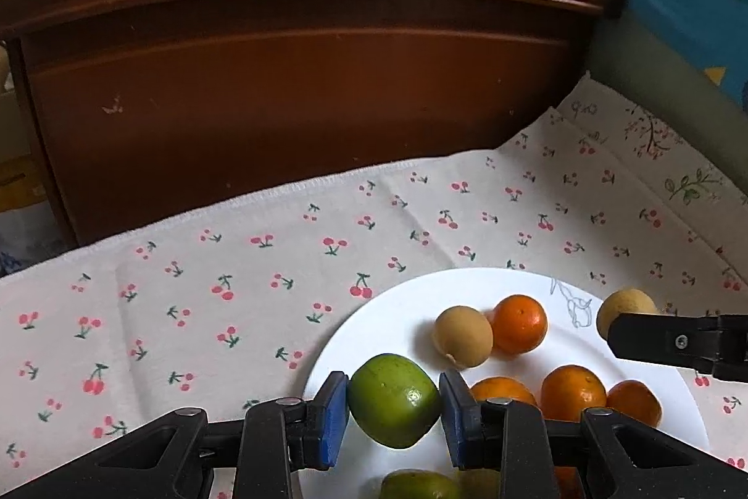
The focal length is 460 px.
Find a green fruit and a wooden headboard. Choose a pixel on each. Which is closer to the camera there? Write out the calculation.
Green fruit: pixel (394, 400), depth: about 13.5 cm
Wooden headboard: pixel (285, 91), depth: about 29.5 cm
Depths: 13.5 < 29.5
Closer: green fruit
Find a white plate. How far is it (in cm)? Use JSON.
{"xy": [372, 332], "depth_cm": 22.2}
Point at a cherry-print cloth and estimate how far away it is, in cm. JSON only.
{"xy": [150, 288], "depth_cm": 23.3}
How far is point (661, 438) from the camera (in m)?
0.077
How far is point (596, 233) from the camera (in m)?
0.327
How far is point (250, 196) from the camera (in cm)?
29.5
